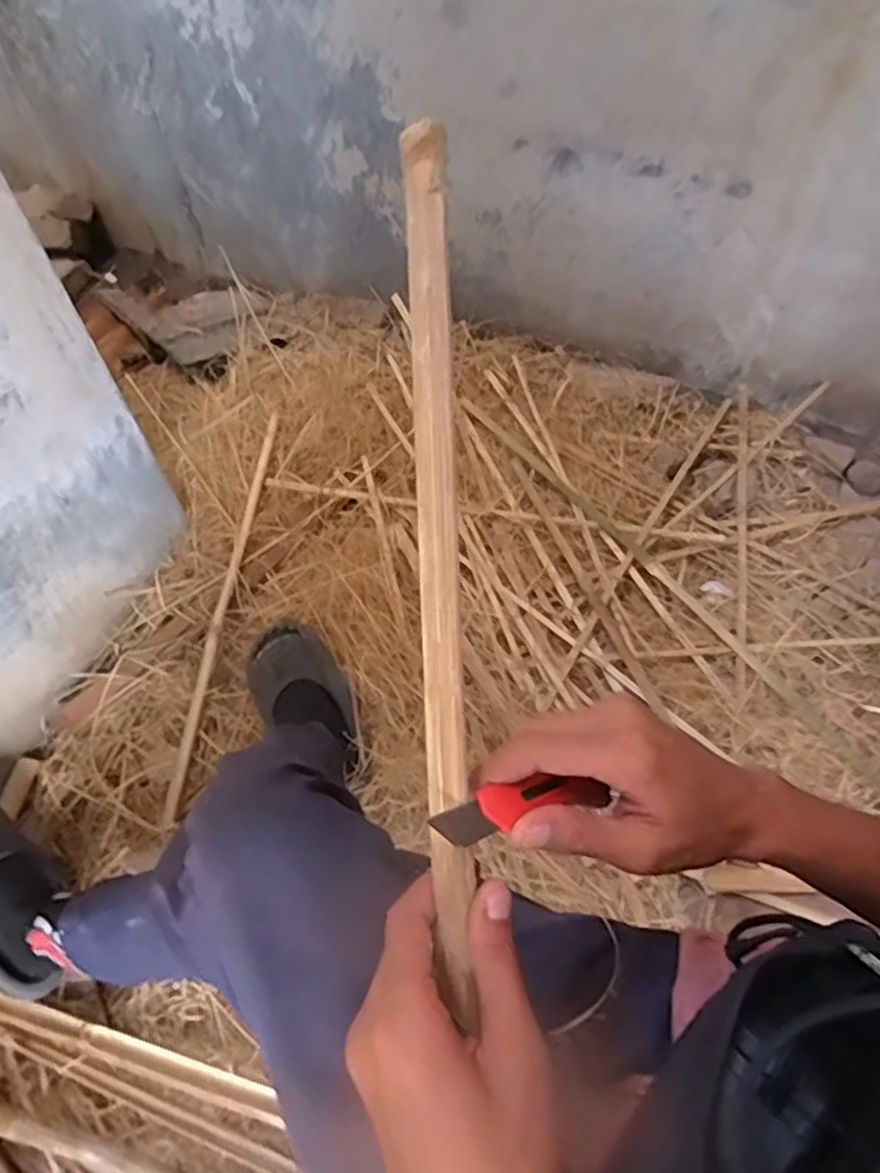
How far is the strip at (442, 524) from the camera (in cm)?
31.9
